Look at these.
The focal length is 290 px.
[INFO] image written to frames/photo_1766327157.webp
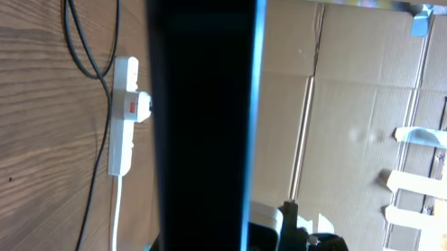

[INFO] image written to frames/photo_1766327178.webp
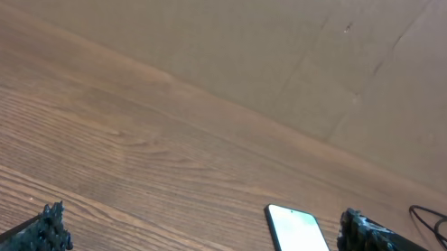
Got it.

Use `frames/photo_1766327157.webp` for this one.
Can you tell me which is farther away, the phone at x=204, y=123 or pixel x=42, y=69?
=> Pixel x=42, y=69.
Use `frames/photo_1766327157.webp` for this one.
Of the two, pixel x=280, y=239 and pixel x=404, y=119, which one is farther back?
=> Pixel x=404, y=119.
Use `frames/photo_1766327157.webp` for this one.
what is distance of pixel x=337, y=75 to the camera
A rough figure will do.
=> About 88 centimetres.
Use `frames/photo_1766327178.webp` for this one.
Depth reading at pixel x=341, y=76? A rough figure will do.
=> About 61 centimetres.
